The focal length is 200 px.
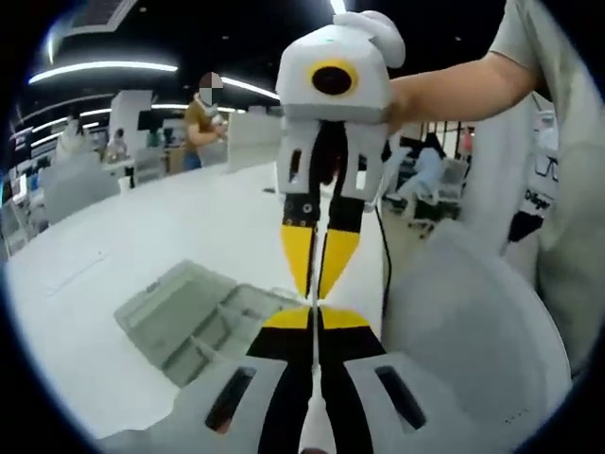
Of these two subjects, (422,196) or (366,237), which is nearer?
(366,237)

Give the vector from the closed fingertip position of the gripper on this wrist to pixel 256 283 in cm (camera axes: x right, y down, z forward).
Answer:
(-8.7, 5.3, 18.7)

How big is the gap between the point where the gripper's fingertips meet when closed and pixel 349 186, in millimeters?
77

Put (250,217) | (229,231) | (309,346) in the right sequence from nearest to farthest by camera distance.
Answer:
(309,346) → (229,231) → (250,217)

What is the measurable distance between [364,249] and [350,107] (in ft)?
1.21

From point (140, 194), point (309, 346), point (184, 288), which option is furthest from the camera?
point (140, 194)

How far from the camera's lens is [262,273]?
0.33 meters

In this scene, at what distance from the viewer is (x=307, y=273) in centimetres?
12.3

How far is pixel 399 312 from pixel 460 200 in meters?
2.76

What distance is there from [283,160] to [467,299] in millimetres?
251

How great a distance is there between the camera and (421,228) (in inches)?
98.64

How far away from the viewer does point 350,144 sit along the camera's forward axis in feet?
0.43

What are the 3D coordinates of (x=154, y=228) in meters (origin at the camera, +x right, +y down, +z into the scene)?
(-0.428, 0.022, 0.426)

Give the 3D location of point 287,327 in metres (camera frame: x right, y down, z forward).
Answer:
(-0.011, 0.049, 0.083)

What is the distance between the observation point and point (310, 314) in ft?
0.33

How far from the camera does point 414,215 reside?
2.62m

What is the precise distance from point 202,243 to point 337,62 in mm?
425

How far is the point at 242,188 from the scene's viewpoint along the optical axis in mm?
816

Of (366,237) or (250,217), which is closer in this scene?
(366,237)

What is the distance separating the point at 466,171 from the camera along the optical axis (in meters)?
2.15

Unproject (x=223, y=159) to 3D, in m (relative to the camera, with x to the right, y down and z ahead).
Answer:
(-0.695, -0.484, 1.434)

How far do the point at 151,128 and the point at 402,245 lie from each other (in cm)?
454.9

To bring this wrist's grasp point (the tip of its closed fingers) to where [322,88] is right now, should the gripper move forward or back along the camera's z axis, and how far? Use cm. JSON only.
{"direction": "back", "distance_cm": 2.3}

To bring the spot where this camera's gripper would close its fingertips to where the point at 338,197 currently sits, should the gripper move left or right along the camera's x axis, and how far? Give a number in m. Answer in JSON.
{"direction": "right", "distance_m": 0.020}

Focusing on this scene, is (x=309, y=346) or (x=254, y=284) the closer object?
(x=309, y=346)

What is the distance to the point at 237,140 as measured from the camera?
3.582 ft

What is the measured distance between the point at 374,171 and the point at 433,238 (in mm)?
202
